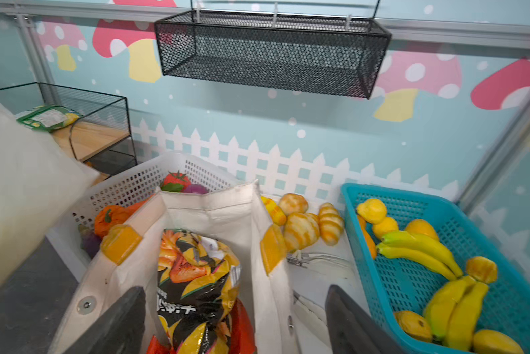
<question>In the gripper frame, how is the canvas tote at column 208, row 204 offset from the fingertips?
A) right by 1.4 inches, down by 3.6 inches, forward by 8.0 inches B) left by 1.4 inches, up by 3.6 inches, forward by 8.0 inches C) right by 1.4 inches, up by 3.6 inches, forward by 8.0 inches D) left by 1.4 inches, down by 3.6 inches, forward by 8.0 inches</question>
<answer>D) left by 1.4 inches, down by 3.6 inches, forward by 8.0 inches</answer>
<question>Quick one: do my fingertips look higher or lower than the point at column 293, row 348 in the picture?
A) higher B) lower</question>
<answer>A) higher</answer>
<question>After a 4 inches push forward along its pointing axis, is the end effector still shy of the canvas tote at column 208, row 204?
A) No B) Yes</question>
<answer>B) Yes</answer>
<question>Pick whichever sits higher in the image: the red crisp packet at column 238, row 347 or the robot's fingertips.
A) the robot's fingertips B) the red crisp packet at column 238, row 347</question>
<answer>A) the robot's fingertips</answer>
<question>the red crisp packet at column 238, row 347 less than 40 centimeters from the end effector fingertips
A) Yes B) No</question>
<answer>A) Yes</answer>
